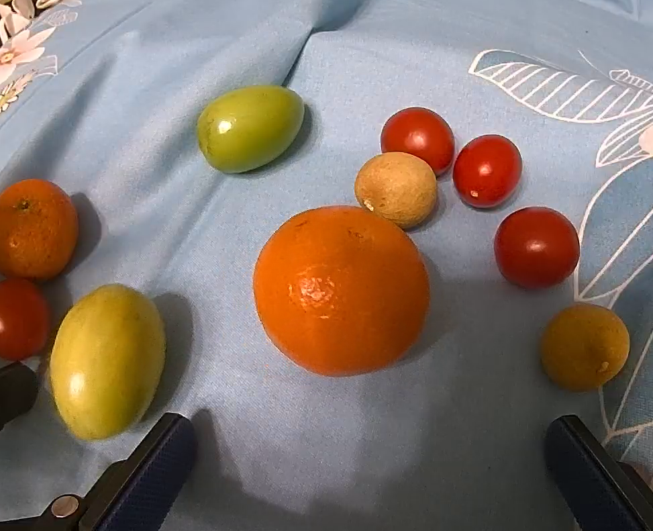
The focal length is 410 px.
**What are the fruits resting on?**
They are resting on a wrinkled light-blue cloth with a printed flower and leaf pattern.

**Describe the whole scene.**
Several round and oval fruits are spread out on a patterned cloth, with a large orange in the middle. Around it are small red tomatoes, a smaller orange fruit, two greenish-yellow oval fruits and a couple of small yellowish-brown round items. Dark gripper fingers reach in from the lower edges of the view.

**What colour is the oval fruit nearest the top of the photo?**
Yellowish green

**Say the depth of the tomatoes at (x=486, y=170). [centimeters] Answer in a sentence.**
The depth is 13.3 centimeters.

